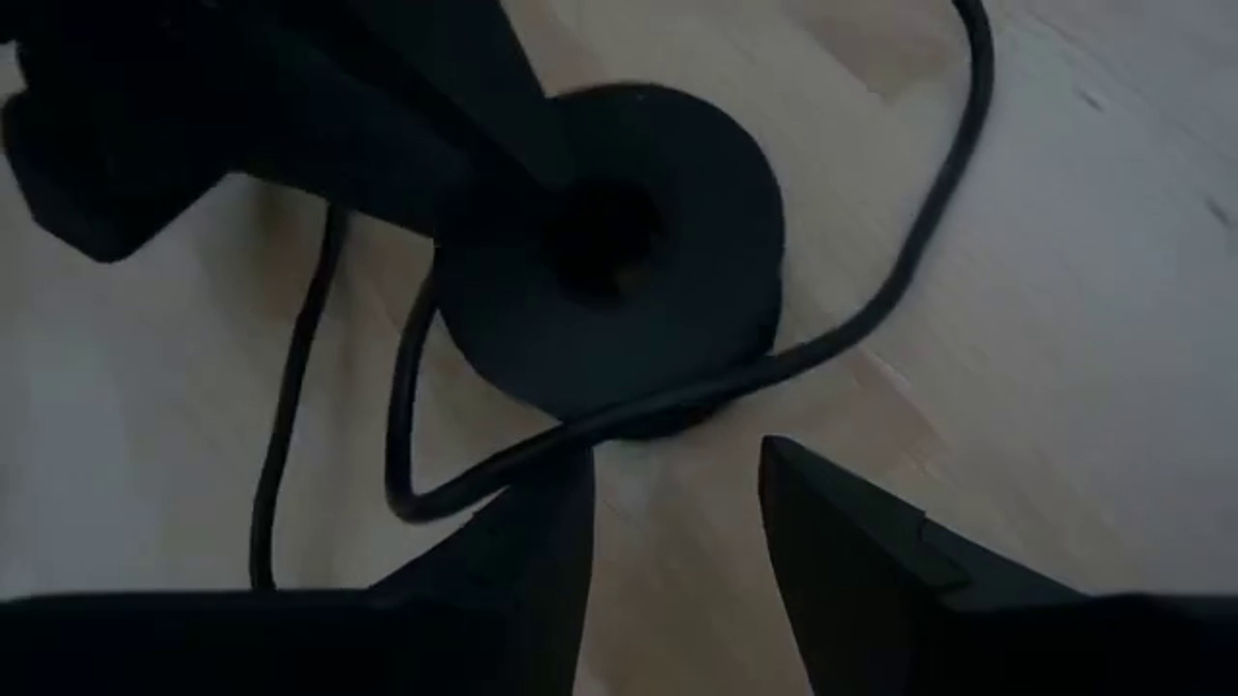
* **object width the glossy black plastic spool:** 7.0 cm
